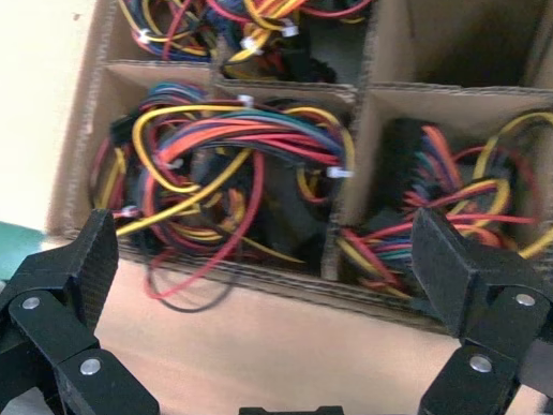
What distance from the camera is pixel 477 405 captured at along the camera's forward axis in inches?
3.10

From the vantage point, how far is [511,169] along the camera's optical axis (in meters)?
0.207

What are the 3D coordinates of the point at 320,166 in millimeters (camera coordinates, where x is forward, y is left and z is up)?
(200, -18, 17)

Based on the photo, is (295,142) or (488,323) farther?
(295,142)

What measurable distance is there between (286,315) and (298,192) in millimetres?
57

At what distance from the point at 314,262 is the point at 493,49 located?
0.636 ft

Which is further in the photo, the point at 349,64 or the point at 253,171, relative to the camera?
the point at 349,64

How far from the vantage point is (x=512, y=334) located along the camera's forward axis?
9.8cm

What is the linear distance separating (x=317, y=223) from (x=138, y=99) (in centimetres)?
14.1

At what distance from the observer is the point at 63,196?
261 millimetres

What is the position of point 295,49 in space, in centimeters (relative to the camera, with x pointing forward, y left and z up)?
(24.6, -1.0, 8.3)

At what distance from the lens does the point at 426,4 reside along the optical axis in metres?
0.280

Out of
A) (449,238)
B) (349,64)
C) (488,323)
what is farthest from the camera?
(349,64)

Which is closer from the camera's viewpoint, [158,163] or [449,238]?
[449,238]

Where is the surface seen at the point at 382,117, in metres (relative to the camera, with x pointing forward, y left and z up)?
(0.226, -0.050, 0.043)

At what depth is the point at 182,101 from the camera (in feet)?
0.827

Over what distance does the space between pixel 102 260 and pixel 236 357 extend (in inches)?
3.72

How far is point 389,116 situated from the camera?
0.739 feet

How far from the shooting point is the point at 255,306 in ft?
0.668

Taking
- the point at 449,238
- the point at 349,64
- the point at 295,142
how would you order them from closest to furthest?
the point at 449,238 < the point at 295,142 < the point at 349,64

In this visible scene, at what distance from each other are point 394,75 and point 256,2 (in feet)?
0.352

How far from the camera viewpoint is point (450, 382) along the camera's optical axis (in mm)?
84

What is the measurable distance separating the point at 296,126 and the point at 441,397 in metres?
0.131
